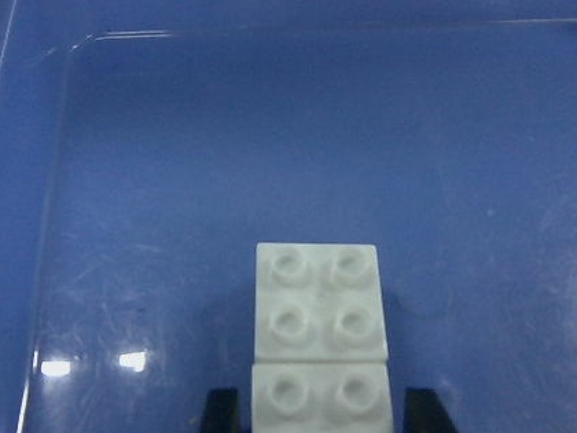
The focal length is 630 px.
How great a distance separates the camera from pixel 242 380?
0.172 m

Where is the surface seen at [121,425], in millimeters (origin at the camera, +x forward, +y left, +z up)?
(163, 42, -53)

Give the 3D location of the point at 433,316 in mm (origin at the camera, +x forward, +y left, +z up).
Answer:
(184, -42, -29)

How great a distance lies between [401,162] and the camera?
214 mm

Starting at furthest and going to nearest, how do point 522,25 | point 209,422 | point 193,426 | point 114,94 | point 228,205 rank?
point 522,25 → point 114,94 → point 228,205 → point 193,426 → point 209,422

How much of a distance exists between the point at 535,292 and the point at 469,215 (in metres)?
0.031

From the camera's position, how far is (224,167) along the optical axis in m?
0.209

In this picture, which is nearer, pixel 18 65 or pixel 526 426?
pixel 526 426

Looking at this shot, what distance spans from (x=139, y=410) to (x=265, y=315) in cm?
4.2

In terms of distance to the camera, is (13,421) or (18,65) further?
(18,65)

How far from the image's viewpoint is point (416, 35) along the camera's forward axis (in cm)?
24.8

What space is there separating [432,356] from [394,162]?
0.067m

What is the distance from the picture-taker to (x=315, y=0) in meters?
0.239

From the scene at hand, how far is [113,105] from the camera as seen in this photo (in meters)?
0.222

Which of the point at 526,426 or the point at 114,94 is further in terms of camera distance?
the point at 114,94

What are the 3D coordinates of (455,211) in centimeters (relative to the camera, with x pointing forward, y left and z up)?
(20.4, -5.3, 0.2)

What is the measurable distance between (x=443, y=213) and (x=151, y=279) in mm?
93

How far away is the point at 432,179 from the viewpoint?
0.691ft

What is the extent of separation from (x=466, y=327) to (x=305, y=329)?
0.174ft

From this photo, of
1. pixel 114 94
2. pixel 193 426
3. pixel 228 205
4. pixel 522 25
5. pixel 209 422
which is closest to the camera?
pixel 209 422

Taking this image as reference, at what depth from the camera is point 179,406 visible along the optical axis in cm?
16.7

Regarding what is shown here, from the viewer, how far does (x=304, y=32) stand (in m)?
0.246

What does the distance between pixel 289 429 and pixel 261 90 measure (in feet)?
0.413
